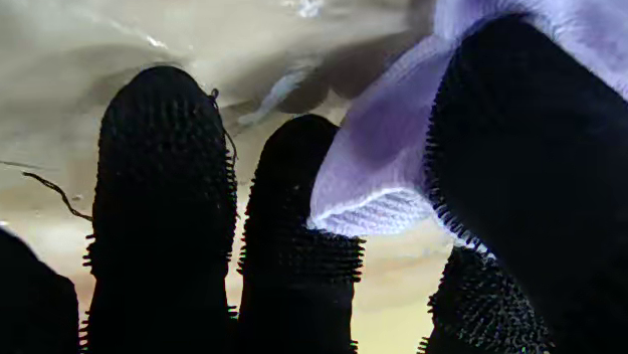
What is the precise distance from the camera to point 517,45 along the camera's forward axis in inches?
2.57

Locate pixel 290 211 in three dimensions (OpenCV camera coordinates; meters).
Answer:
(-0.004, 0.006, 0.096)

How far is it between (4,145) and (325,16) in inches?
1.94

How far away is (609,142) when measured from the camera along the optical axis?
57 millimetres

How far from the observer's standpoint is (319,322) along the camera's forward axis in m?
0.099

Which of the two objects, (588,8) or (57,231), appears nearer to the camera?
(588,8)

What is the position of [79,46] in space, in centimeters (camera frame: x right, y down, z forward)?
(-2.7, -1.5, 6.3)

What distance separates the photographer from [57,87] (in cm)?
6.9

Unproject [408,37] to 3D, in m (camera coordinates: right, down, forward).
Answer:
(0.012, -0.018, 0.077)

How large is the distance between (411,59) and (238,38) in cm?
2.6

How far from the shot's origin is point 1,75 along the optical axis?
65mm

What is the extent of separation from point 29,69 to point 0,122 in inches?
0.52

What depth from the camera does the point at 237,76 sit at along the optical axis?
0.248 ft

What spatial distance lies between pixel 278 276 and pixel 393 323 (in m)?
0.320

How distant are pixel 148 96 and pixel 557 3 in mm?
51

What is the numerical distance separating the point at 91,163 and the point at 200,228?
2.3 centimetres

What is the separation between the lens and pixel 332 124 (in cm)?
9.2

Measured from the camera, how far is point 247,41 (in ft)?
0.228

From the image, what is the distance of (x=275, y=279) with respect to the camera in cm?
9.8
